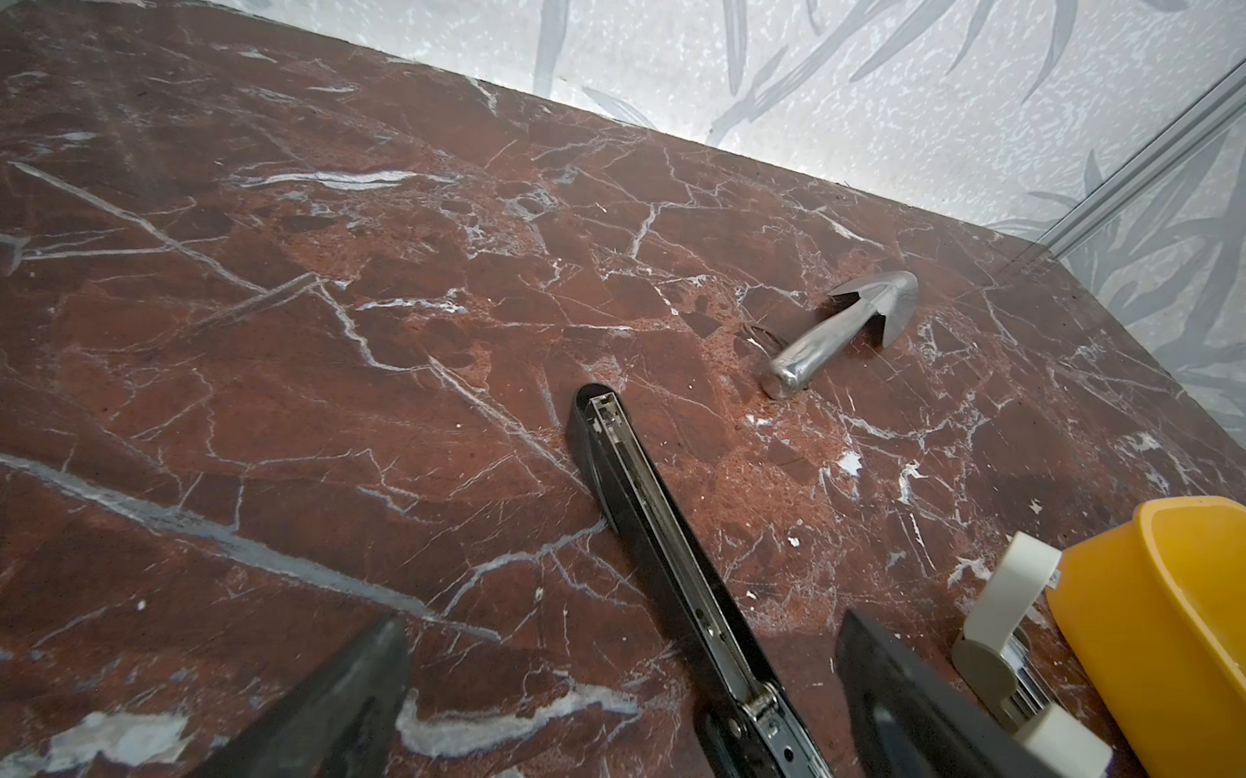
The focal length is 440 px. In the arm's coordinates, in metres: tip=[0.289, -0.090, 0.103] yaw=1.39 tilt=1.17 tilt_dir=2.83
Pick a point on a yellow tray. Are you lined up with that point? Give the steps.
Yellow tray: at (1118, 617)
Where the gripper would land if it went straight down: (543, 696)
Gap right in the image: about 0.289 m
Gap up in the image: about 0.033 m
Image right, in the arm's axes = (cos(yaw), sin(yaw)) = (cos(1.39), sin(1.39)) = (0.180, 0.984)
Image up, in the arm's axes = (-sin(yaw), cos(yaw)) = (-0.984, 0.180)
Move = gap right * image right + gap up * image up = 0.289 * (0.180, 0.984) + 0.033 * (-0.984, 0.180) = (0.020, 0.290) m
Target = tip + move = (0.289, -0.090) + (0.020, 0.290) = (0.309, 0.200) m
Length of the move = sqrt(0.020^2 + 0.290^2) = 0.291 m
Lined up (within 0.02 m)? 0.291 >= 0.02, so no
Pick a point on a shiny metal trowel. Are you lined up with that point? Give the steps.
Shiny metal trowel: at (884, 293)
Where the gripper would land if it went straight down: (543, 696)
Gap right in the image: about 0.253 m
Gap up in the image: about 0.265 m
Image right, in the arm's axes = (cos(yaw), sin(yaw)) = (cos(1.39), sin(1.39)) = (0.180, 0.984)
Image up, in the arm's axes = (-sin(yaw), cos(yaw)) = (-0.984, 0.180)
Move = gap right * image right + gap up * image up = 0.253 * (0.180, 0.984) + 0.265 * (-0.984, 0.180) = (-0.215, 0.297) m
Target = tip + move = (0.289, -0.090) + (-0.215, 0.297) = (0.074, 0.207) m
Length of the move = sqrt((-0.215)^2 + 0.297^2) = 0.367 m
Lined up (within 0.02 m)? 0.367 >= 0.02, so no
